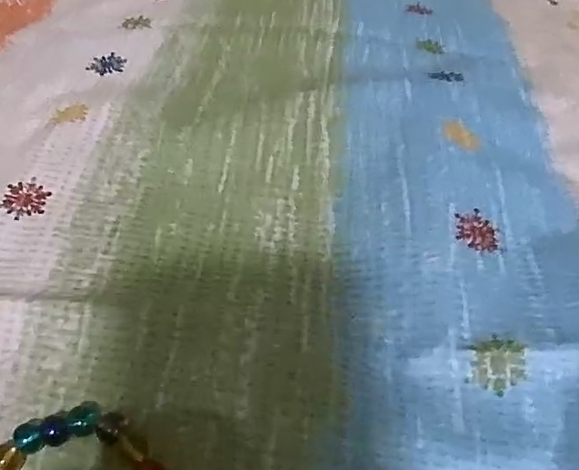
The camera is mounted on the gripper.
the spot at (189, 155) depth estimate: 9.1 inches.
measured depth of the spot at (215, 14): 13.1 inches.
shallower of the spot at (129, 166) and the spot at (512, 341): The spot at (512, 341).
camera depth of the spot at (3, 174): 8.7 inches.
Euclidean the spot at (215, 14)–the spot at (3, 174): 7.2 inches.
